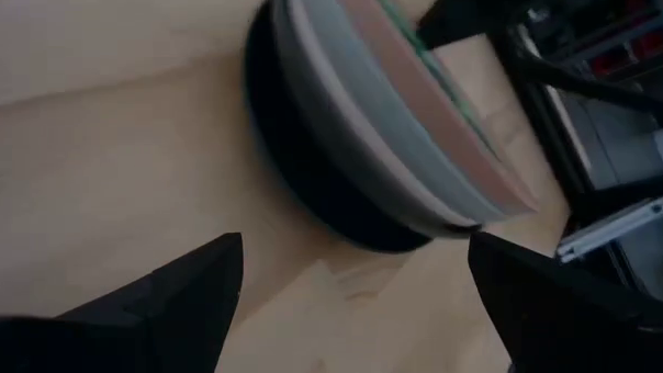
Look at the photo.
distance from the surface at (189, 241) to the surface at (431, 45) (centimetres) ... 24
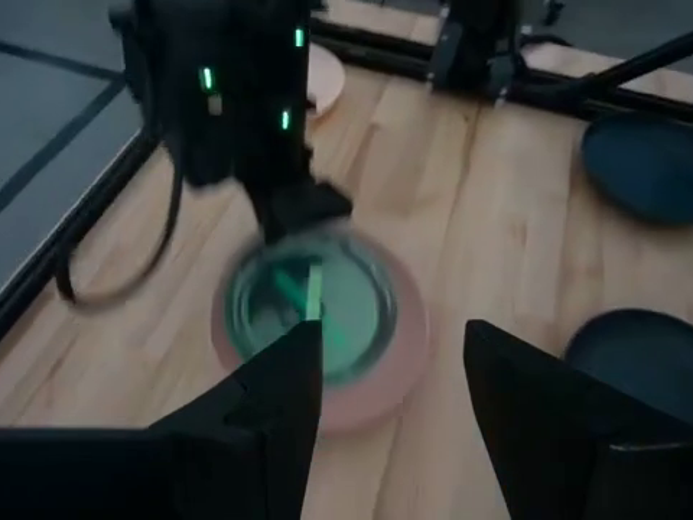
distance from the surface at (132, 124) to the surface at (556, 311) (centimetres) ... 192
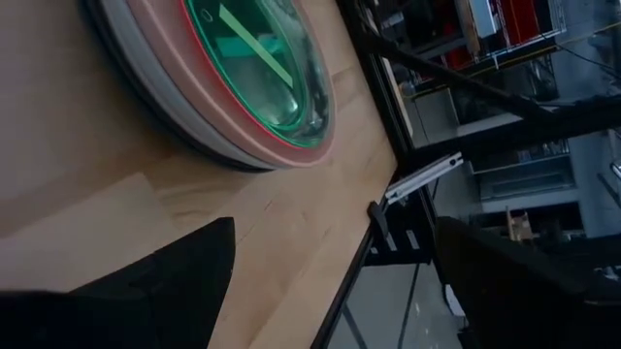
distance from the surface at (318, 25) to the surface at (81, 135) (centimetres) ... 34
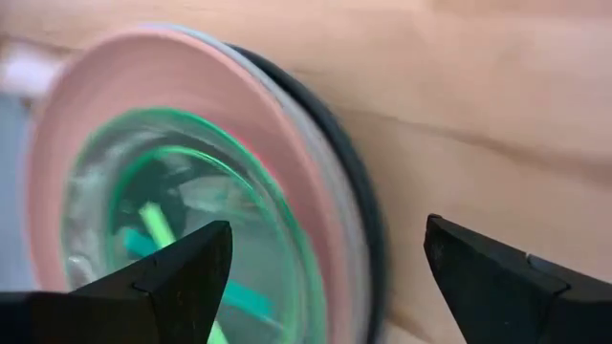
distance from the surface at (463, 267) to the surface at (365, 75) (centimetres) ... 9
